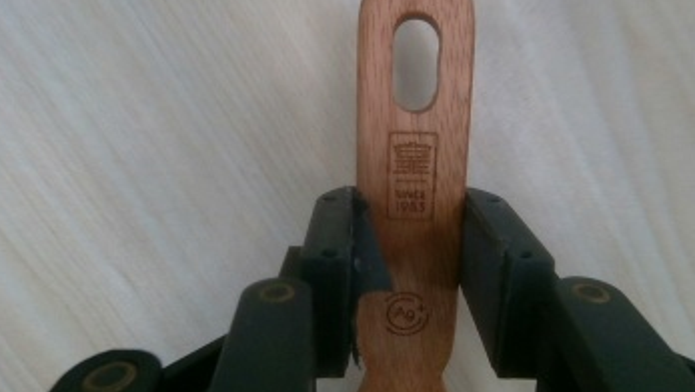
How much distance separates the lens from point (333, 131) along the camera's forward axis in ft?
0.416

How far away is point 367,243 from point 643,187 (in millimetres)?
96

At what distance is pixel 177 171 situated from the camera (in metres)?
0.131

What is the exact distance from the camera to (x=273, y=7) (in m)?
0.121

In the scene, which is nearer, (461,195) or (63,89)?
(461,195)

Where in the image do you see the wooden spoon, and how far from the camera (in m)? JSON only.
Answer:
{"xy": [415, 133], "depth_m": 0.085}

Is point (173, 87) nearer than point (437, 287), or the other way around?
point (437, 287)

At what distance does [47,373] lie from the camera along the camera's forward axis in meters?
0.146

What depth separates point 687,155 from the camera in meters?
0.124

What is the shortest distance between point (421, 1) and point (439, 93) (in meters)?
0.018

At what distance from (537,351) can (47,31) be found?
0.147 m

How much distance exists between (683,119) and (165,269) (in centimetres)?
16.2

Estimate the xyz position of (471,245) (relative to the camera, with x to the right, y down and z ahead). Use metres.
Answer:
(0.025, 0.010, 0.085)

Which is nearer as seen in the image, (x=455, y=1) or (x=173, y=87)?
(x=455, y=1)

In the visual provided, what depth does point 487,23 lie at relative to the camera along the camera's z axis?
11.9 centimetres

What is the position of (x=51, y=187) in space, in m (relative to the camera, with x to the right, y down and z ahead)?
(-0.089, -0.003, 0.133)

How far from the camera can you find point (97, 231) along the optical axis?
0.135 metres

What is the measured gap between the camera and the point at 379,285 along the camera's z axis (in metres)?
0.082
